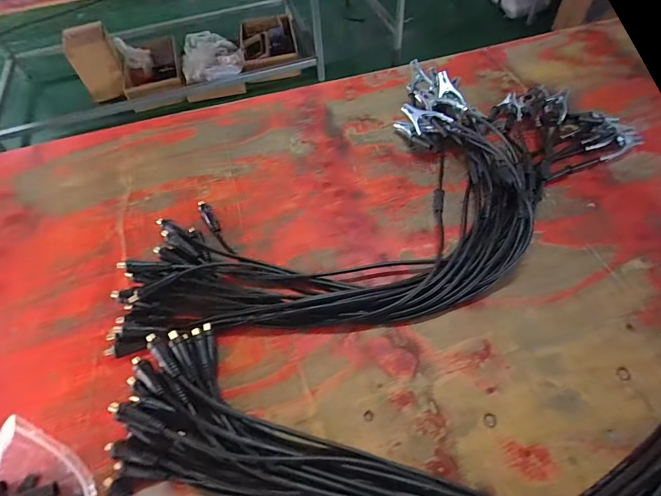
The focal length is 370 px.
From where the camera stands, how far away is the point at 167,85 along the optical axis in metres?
2.38

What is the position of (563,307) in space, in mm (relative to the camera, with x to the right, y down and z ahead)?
(433, 110, 697)

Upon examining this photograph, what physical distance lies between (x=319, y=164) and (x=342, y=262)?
314 mm

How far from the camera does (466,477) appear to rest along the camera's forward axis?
0.56 meters

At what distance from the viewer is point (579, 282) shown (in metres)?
0.70

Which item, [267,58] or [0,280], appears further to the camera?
[267,58]

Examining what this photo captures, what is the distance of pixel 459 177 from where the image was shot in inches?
35.11

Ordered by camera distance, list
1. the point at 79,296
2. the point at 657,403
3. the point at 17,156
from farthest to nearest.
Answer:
the point at 17,156, the point at 79,296, the point at 657,403

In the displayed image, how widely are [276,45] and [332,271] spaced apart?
2357mm

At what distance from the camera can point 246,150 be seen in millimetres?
999

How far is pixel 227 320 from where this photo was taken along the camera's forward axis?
70.6 cm

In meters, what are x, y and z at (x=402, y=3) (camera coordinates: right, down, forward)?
(0.421, -1.433, 2.196)

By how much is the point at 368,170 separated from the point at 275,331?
0.45 m

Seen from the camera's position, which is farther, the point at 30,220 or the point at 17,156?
the point at 17,156

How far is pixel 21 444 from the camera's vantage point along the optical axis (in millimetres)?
578

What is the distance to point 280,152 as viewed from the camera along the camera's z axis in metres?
0.98

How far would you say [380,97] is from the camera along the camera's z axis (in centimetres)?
110.2

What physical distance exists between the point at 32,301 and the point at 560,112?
130.5 centimetres

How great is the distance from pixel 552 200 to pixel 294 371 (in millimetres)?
674

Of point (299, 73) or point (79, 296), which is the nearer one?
point (79, 296)

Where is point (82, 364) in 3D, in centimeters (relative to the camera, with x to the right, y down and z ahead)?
(-46.4, 21.9, 70.0)

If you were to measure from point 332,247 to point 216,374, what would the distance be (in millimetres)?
333

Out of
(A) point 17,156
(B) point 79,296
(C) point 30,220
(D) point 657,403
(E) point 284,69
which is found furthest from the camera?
(E) point 284,69
